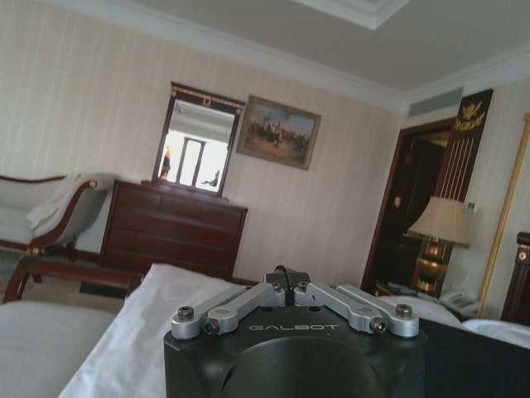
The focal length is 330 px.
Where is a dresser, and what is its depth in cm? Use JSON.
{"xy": [190, 231], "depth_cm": 289.7}
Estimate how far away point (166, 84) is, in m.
3.19
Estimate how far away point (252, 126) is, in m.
3.38
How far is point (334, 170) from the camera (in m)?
3.62
